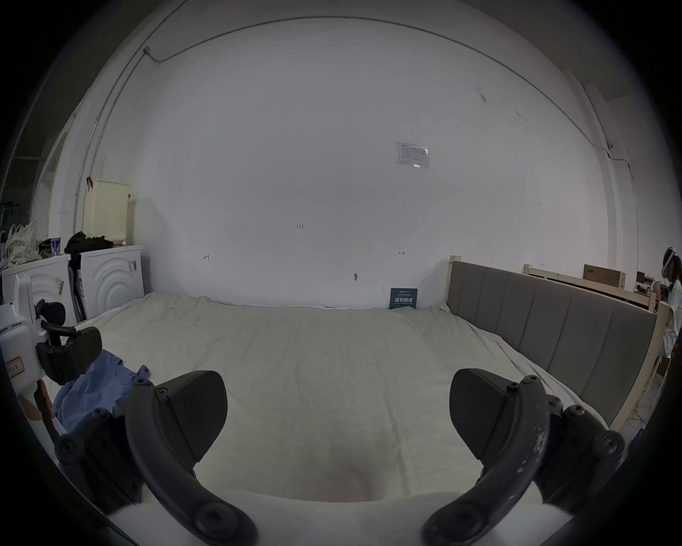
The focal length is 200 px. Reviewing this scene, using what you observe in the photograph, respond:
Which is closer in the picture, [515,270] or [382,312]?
[382,312]

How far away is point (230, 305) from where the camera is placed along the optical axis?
1039 millimetres

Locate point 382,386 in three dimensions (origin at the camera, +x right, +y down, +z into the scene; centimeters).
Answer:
(11.0, 29.7, 47.4)

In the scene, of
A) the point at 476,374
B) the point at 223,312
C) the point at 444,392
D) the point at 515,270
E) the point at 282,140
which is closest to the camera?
the point at 476,374

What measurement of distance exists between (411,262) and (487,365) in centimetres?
77.7

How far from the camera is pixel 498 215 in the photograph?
114.0cm

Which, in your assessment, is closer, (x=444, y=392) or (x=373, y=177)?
(x=444, y=392)

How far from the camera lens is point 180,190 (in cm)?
104.9

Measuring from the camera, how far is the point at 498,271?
0.692m

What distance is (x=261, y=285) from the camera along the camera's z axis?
116.4 cm

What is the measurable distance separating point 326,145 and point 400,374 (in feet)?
3.990

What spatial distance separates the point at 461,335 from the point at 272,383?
2.412 ft

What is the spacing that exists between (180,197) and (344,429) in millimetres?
1594

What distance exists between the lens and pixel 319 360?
1.916 ft

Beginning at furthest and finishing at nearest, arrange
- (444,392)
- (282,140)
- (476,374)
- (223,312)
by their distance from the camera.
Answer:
(282,140) → (223,312) → (444,392) → (476,374)

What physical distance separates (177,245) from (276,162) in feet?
2.928

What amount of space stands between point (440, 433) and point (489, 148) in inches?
68.75

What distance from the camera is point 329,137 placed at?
1.045 m

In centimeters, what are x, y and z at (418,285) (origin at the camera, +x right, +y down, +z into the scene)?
(48.0, 7.7, 119.7)

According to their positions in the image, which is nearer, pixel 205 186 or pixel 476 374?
pixel 476 374

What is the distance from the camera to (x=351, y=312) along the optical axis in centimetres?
106.9

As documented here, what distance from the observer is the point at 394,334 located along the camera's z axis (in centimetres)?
78.7

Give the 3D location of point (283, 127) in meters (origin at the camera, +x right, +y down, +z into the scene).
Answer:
(-0.364, -0.918, 1.020)
